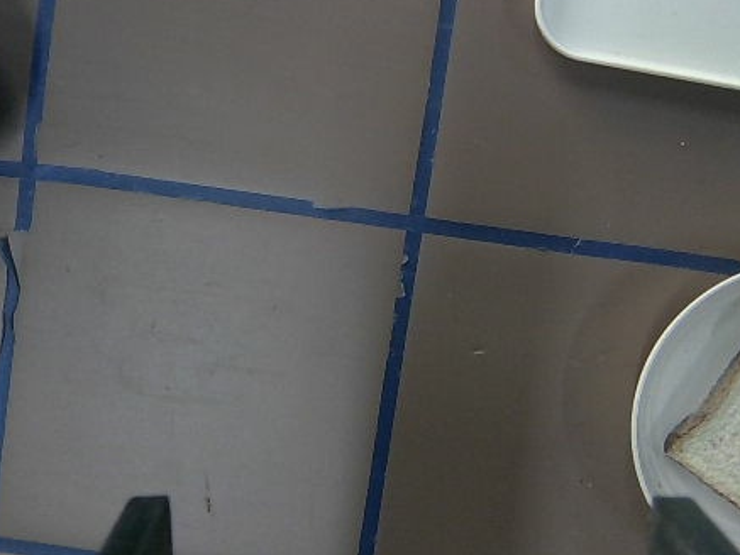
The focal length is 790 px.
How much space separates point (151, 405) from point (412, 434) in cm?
16.5

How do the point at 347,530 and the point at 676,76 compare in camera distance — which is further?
the point at 347,530

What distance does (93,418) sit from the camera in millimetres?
494

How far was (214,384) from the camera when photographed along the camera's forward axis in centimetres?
49.3

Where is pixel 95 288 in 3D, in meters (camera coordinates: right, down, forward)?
(-0.171, 0.007, 0.485)

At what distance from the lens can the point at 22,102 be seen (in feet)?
1.544

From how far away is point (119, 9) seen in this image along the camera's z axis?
0.466m

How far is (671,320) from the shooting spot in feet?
1.630

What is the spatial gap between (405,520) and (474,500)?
0.046m

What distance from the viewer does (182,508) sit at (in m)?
0.502

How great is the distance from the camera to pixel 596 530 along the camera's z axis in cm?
51.1

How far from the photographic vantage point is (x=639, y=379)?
47.3 cm

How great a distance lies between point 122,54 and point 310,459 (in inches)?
10.90

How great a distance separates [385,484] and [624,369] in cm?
16.6

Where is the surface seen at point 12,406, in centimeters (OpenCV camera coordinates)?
(-22.5, 8.1, 49.2)

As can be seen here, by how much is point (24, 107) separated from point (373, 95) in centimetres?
21.4

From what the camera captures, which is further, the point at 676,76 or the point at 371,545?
the point at 371,545

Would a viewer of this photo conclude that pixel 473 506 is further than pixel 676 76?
Yes

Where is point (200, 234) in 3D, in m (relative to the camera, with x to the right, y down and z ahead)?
(-0.105, -0.027, 0.483)

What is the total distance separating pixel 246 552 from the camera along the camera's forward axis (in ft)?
1.661

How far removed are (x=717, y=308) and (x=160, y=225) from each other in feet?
1.118
